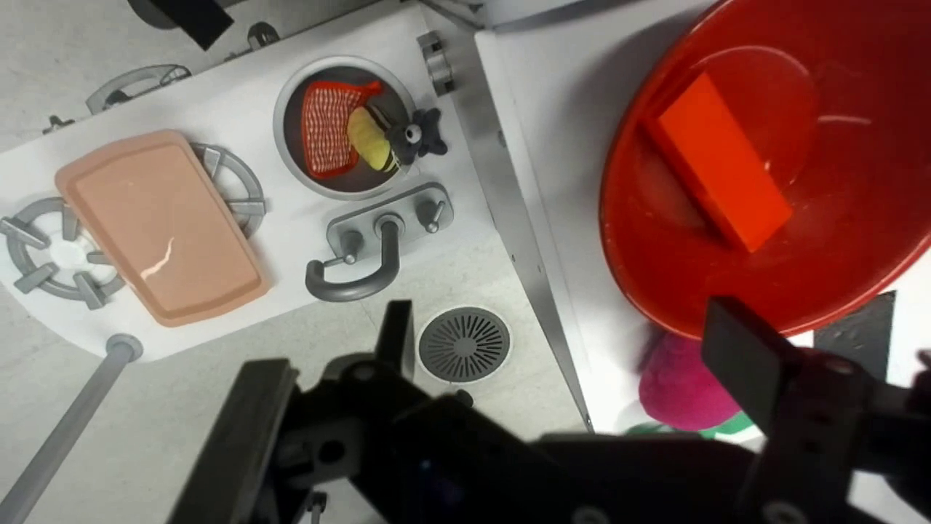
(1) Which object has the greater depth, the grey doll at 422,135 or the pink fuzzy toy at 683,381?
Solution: grey doll
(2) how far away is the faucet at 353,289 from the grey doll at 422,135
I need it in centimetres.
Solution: 19.7
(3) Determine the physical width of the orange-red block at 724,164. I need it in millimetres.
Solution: 30
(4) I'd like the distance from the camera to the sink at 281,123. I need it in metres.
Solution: 0.593
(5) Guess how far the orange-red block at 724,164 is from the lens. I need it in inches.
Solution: 9.4
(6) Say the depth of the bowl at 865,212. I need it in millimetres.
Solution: 252
